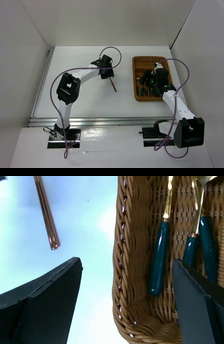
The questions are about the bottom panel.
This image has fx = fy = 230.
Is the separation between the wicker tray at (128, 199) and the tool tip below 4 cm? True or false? False
